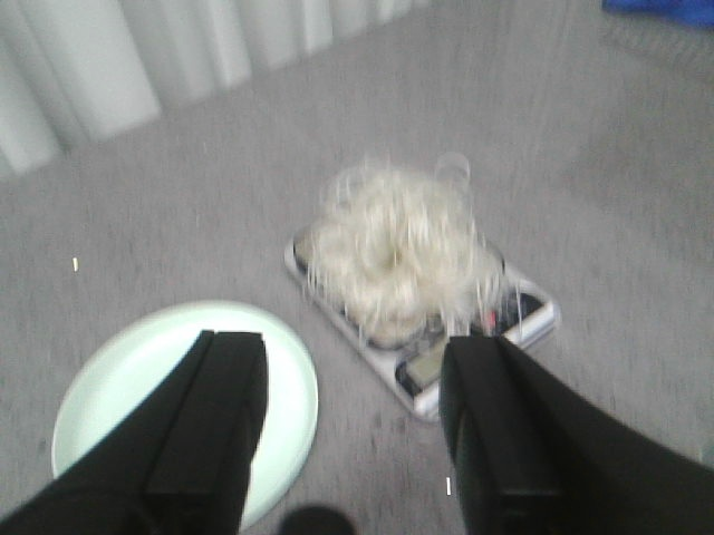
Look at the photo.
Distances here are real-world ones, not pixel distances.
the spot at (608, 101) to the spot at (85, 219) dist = 59 centimeters
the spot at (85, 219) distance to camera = 55 centimeters
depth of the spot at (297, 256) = 46 centimeters
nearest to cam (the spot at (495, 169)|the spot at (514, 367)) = the spot at (514, 367)
